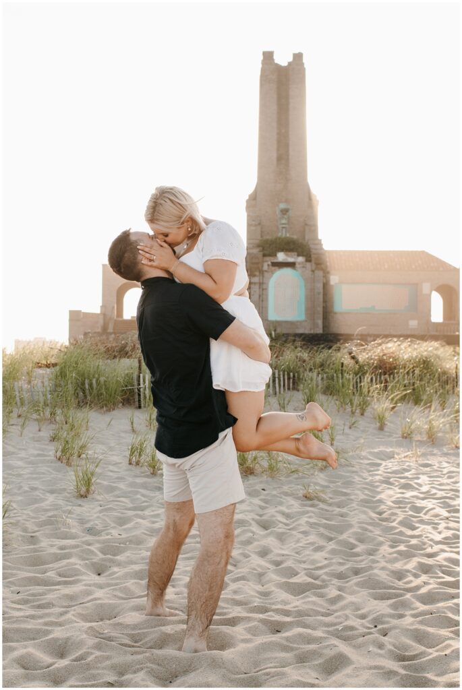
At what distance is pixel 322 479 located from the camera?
6.29 meters

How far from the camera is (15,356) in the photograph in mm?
9859

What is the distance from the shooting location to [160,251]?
2627mm

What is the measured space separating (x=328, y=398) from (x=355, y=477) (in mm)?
2681

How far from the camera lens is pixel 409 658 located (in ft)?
8.85

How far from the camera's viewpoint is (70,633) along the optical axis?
2.84 meters

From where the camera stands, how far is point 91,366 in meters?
8.82

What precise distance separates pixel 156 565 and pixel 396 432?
245 inches

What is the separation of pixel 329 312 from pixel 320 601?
23.3 meters

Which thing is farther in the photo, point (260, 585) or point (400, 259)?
point (400, 259)

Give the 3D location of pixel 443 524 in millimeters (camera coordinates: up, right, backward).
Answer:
(-1473, 1741, -4930)

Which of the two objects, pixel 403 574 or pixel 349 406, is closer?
pixel 403 574

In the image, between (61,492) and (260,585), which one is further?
(61,492)

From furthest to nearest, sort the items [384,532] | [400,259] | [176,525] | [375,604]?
[400,259], [384,532], [375,604], [176,525]

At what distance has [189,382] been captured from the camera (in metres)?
2.60

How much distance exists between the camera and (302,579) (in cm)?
377

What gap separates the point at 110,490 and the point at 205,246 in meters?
3.62

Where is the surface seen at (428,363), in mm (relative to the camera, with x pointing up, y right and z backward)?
(-335, 3574, -10883)

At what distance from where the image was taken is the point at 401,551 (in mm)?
4277

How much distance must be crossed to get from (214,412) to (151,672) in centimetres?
109

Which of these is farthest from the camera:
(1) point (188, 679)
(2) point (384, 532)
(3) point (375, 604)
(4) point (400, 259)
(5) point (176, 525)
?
(4) point (400, 259)

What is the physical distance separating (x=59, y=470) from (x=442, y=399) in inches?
251

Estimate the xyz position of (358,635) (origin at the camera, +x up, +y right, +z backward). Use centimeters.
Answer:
(-142, 62, -294)
